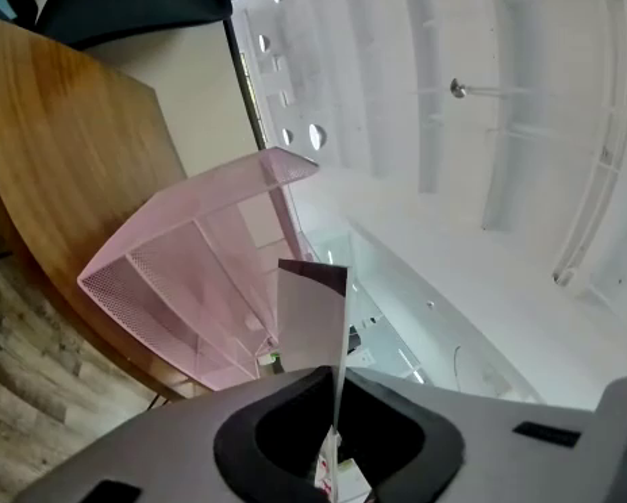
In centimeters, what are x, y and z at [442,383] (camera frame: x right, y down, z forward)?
(211.3, 218.0, 259.3)

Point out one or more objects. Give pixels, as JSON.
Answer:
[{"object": "notebook", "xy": [311, 315]}, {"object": "organizer", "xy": [189, 277]}]

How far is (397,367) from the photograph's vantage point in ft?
9.75

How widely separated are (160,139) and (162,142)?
15mm

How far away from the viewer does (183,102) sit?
50.6 cm

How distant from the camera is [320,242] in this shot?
4008mm

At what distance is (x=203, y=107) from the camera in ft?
1.77

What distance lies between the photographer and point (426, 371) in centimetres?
283.3

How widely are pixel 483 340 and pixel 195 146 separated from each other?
2175 millimetres

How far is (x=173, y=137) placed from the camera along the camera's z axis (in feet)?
1.78

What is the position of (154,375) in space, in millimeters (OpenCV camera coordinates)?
(-212, 156, 206)

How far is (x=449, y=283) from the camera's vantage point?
68.06 inches

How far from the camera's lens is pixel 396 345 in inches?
128.63
